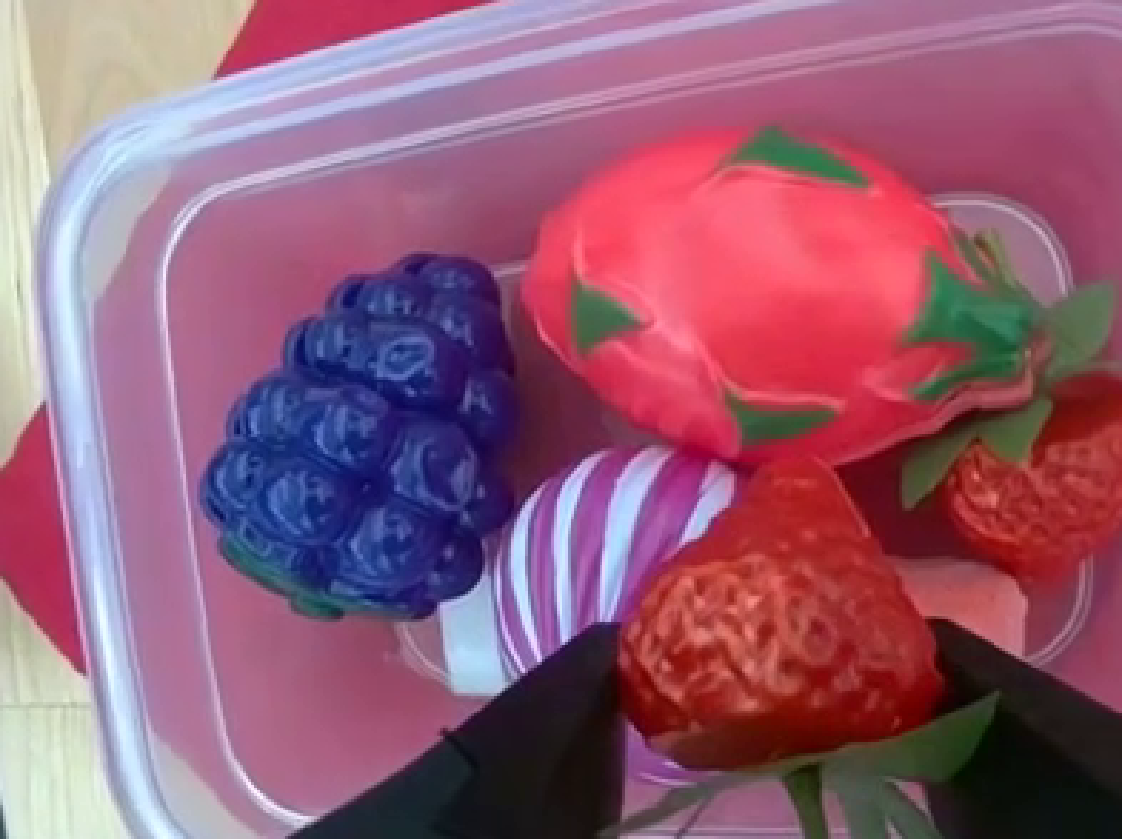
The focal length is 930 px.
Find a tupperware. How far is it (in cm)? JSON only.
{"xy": [1114, 115], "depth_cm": 11.7}
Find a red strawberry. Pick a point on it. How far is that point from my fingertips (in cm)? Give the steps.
Where the fingertips would meet: pixel (767, 660), depth ≈ 10.9 cm
Red strawberry: pixel (777, 669), depth ≈ 8.3 cm
Forward = object depth - fingertip depth = 8.3 - 10.9 = -2.6 cm
Right of the fingertips ≈ -0.2 cm
Down from the fingertips ≈ -0.4 cm
Straight-line distance = √(forward² + right² + down²) = √((-2.6)² + (-0.2)² + (-0.4)²) = 2.6 cm
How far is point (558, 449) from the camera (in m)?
0.170
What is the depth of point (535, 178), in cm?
14.3
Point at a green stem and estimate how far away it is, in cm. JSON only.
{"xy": [809, 780], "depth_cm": 8.5}
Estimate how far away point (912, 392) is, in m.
0.116
